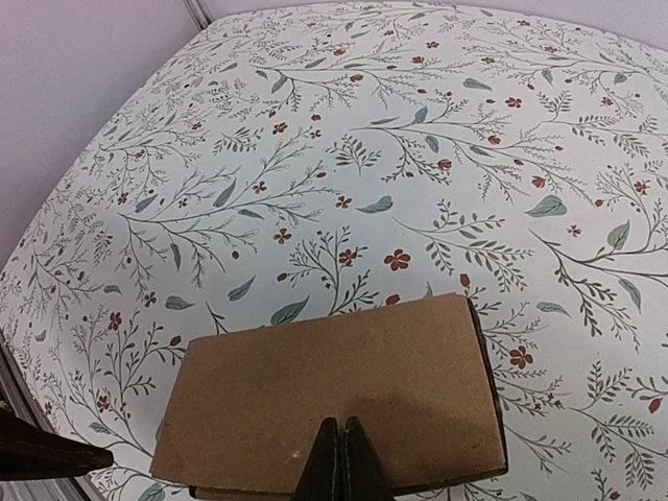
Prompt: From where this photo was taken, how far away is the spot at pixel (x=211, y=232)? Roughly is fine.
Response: Close to 0.30m.

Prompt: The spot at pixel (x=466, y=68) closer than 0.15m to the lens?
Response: no

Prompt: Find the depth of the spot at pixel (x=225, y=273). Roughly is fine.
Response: 0.27m from the camera.

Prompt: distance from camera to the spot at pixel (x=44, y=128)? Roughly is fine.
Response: It's 0.44m away.

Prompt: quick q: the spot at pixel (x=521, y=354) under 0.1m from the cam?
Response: no

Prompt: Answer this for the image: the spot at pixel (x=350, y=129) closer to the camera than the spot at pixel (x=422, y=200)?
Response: no

